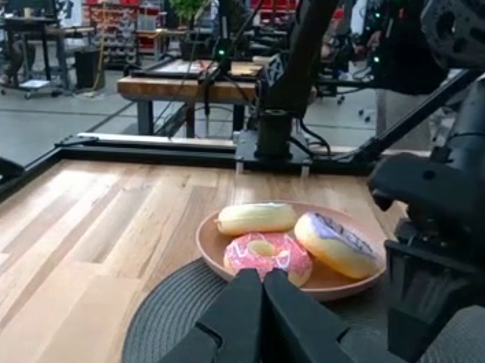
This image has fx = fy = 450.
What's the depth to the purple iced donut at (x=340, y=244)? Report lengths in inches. 15.6 in
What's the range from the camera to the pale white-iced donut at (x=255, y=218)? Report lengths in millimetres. 447 mm
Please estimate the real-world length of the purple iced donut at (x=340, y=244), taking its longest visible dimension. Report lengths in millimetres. 86 mm
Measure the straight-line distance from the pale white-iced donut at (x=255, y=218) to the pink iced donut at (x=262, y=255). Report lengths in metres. 0.059 m
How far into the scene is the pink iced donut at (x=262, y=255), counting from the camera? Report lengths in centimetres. 39.8 cm
